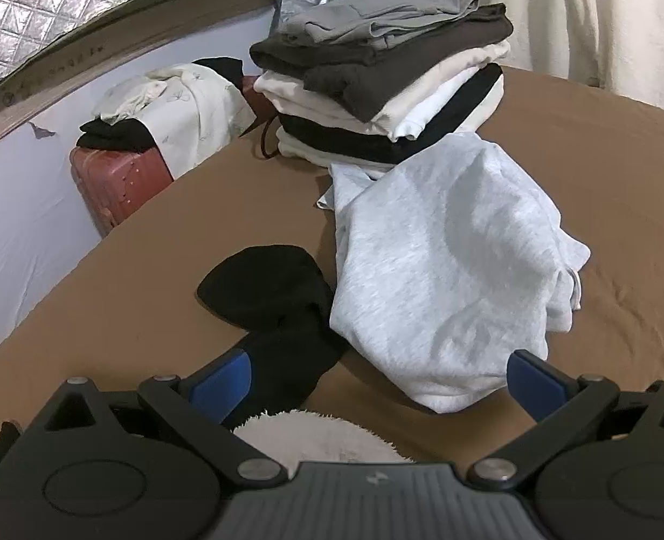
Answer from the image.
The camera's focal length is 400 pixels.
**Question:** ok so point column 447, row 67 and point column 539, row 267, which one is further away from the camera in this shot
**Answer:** point column 447, row 67

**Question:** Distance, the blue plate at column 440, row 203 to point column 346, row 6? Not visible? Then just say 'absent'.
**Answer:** absent

